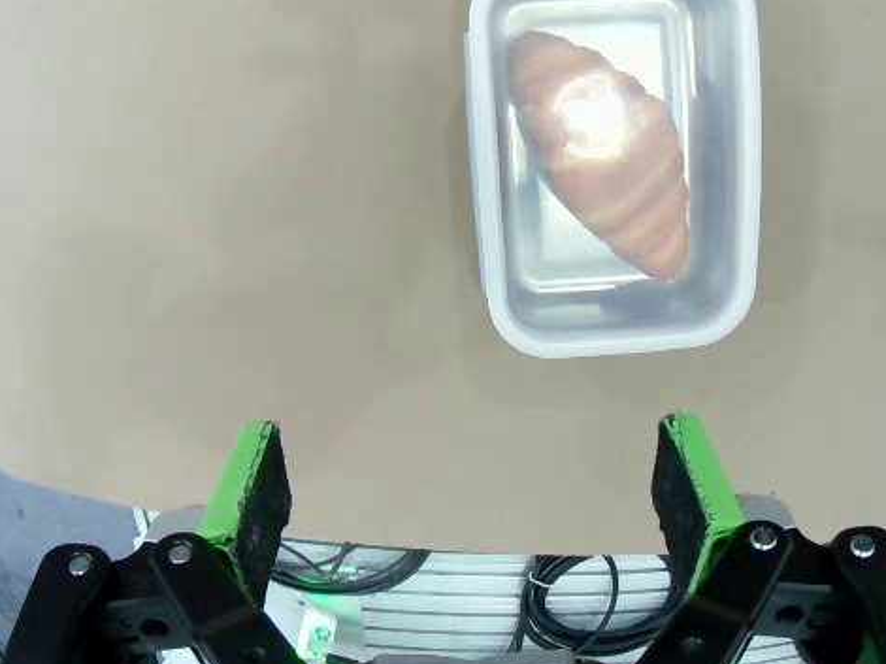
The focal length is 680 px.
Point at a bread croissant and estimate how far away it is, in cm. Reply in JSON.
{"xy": [602, 134], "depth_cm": 31.0}
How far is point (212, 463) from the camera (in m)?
0.426
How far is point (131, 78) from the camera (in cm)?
35.9
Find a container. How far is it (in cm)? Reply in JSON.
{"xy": [664, 12], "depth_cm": 33.5}
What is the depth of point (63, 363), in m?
0.413
